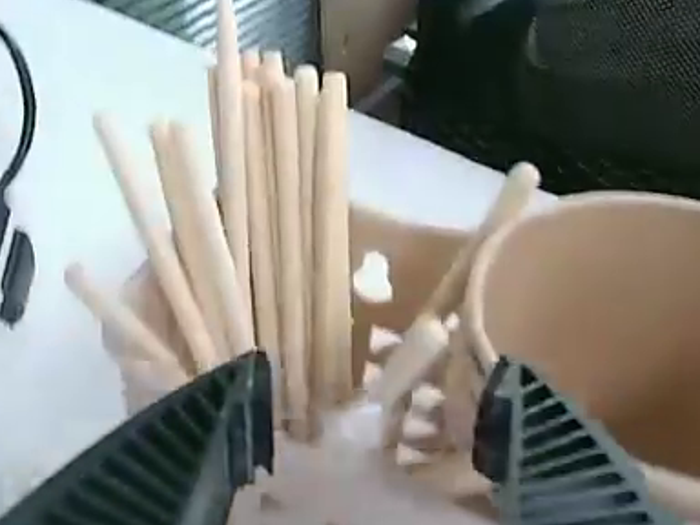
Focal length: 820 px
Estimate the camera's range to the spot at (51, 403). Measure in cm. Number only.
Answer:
33.8
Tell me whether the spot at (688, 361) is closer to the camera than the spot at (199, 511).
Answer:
no
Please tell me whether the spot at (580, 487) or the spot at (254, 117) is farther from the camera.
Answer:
spot at (254, 117)
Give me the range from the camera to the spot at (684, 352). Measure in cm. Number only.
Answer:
19.5
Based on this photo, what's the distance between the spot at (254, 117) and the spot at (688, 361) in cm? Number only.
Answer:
11.5
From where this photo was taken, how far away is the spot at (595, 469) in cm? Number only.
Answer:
10.3
